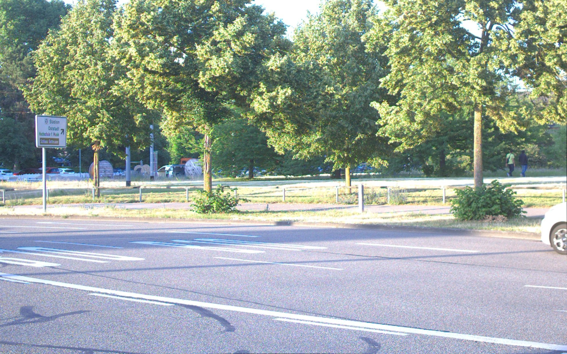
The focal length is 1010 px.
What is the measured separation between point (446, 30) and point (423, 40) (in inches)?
27.8

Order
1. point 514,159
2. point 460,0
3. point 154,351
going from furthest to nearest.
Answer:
1. point 514,159
2. point 460,0
3. point 154,351

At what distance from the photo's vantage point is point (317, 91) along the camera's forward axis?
109 feet

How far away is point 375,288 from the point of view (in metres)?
13.0

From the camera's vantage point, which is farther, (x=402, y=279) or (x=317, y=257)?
(x=317, y=257)

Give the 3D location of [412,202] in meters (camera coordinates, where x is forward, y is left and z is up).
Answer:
(36.43, -4.73, -1.03)

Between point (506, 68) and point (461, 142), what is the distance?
39323mm

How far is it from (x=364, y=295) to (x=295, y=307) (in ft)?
4.69

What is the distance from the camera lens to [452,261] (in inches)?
679

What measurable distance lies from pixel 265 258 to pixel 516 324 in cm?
772

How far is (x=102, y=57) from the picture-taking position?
43.5 metres

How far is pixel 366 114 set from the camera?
124 ft

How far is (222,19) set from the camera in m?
32.5

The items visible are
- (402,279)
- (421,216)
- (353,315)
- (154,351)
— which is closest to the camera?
(154,351)

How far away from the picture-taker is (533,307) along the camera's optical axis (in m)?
11.4

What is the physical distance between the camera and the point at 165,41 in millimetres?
31719

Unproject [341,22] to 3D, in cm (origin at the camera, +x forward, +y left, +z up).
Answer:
(3993, -235, 592)

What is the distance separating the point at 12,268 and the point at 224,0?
1890cm

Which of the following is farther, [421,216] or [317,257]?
[421,216]

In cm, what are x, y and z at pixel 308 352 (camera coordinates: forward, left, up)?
(838, -22, -148)

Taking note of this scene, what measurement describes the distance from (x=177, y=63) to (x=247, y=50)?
227cm

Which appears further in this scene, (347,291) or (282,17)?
(282,17)

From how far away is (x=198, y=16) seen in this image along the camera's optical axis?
32.1 metres
